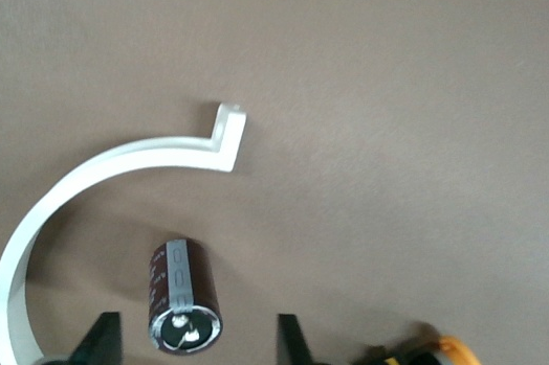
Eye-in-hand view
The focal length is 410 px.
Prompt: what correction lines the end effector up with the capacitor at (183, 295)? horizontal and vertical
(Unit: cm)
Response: left by 0.5 cm, up by 2.5 cm

